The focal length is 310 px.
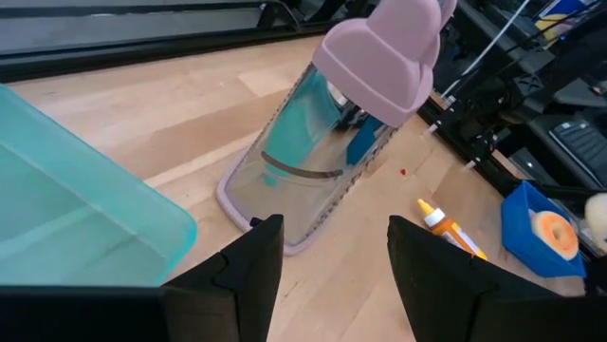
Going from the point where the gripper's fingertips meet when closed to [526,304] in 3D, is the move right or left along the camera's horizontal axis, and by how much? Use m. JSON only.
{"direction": "right", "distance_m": 0.024}

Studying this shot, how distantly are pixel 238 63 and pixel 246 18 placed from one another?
2.213 meters

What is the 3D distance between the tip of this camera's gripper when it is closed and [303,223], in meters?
0.183

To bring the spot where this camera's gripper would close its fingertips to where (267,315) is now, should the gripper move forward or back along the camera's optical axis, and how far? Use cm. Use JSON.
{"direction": "back", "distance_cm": 2.5}

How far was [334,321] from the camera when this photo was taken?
0.299 m

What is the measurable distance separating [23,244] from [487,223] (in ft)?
2.021

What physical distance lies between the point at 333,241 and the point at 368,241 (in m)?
0.053

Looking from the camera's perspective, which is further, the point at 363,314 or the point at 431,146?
the point at 431,146

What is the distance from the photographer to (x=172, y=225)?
0.235m

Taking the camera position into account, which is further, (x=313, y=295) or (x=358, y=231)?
(x=358, y=231)

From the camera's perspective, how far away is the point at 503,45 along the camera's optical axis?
87.8 cm

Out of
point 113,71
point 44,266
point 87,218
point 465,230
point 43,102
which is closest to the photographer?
point 44,266

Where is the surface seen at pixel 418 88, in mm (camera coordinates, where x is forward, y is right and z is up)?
(191, 70, 53)

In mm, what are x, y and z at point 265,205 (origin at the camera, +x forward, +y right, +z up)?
(287, -38, -29)

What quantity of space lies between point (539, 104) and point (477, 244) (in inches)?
10.59

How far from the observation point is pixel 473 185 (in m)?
0.599

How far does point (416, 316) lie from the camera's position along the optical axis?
0.083m

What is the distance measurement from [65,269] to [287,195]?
0.174 meters

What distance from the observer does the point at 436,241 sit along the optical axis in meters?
0.083

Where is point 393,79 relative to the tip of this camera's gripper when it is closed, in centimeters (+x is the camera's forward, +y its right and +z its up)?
(7.4, 4.2, 7.6)

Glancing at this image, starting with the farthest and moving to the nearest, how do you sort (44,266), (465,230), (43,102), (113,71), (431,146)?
(431,146) → (465,230) → (113,71) → (43,102) → (44,266)

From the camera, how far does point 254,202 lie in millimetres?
292

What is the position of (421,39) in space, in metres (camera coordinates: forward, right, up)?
(0.168, 0.064, 0.074)

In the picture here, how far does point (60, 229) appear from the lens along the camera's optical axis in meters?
0.235

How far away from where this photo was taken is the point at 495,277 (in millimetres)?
63

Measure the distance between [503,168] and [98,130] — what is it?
721mm

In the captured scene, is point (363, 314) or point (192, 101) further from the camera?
point (192, 101)
